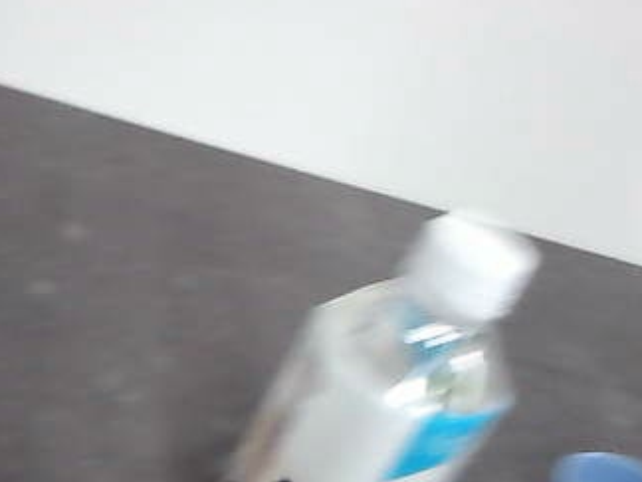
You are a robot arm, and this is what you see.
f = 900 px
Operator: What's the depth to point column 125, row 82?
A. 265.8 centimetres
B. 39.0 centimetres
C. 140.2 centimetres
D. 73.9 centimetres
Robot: D.
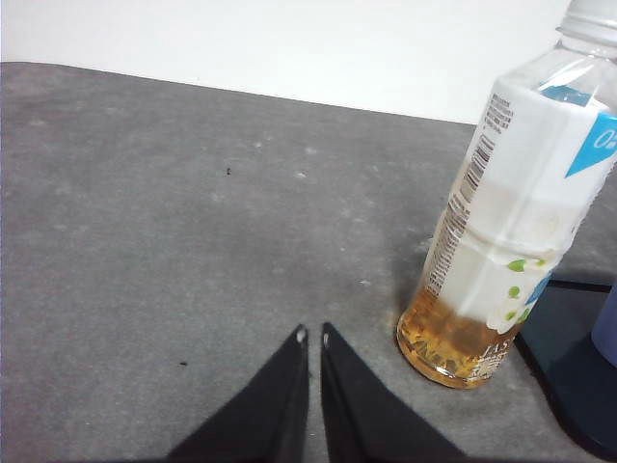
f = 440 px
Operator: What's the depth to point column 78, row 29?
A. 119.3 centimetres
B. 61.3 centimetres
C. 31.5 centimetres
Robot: B.
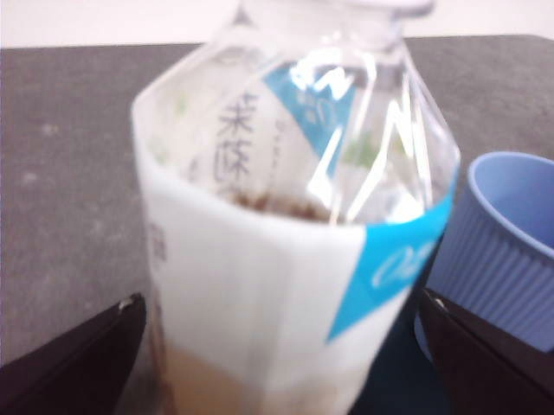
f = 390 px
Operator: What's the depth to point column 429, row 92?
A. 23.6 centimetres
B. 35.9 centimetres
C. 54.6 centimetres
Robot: C.
